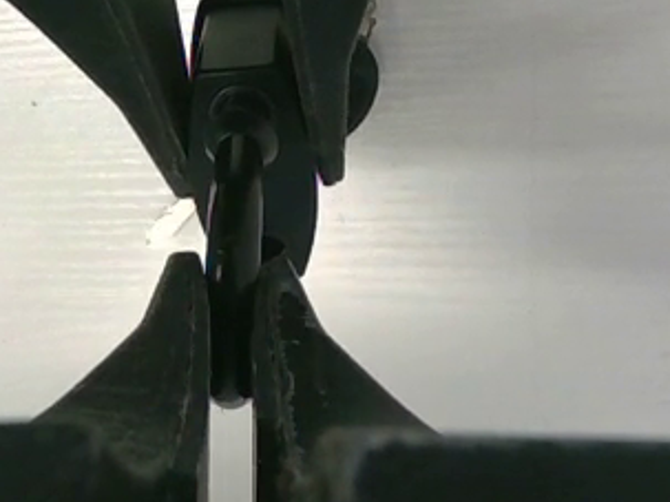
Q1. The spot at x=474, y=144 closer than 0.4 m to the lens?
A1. yes

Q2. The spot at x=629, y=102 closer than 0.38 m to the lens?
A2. yes

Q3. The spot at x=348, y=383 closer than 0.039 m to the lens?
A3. no

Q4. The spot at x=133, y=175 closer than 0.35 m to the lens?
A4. yes

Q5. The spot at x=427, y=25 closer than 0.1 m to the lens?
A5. no

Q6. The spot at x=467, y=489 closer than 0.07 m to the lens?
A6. yes

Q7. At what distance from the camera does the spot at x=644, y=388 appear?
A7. around 0.266 m

